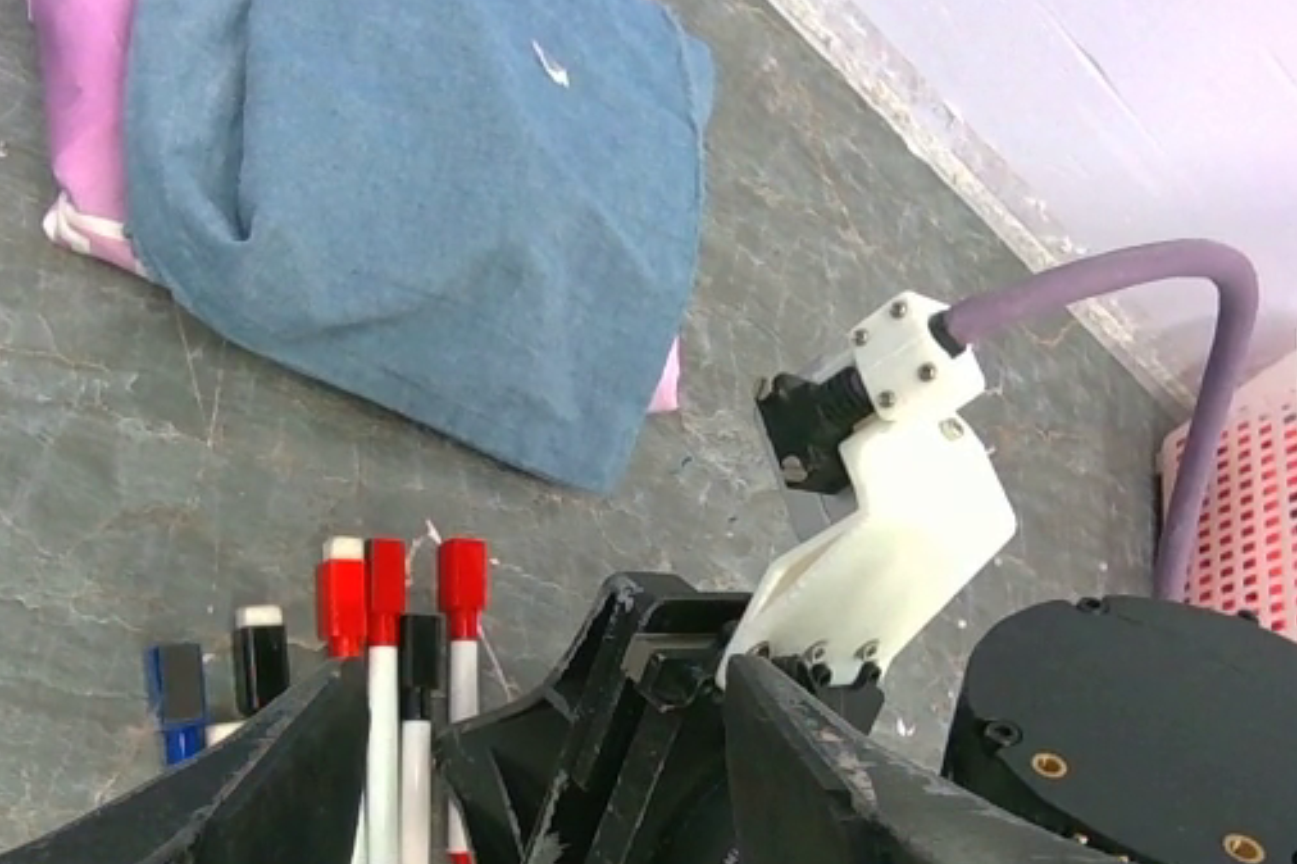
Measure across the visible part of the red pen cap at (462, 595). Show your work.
Physical size ≈ 3.4 cm
Opposite edges: (462, 537), (462, 639)
Apparent size = 639 - 537 = 102 px
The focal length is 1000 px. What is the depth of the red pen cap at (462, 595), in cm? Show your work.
Depth = focal length · physical size / apparent size = 1000 · 3.4 / 102 = 33.3 cm
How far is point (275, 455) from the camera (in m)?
0.31
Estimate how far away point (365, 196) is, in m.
0.29
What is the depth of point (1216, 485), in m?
0.59
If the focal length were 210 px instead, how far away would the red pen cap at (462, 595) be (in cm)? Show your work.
Depth = focal length · physical size / apparent size = 210 · 3.4 / 102 = 7.0 cm
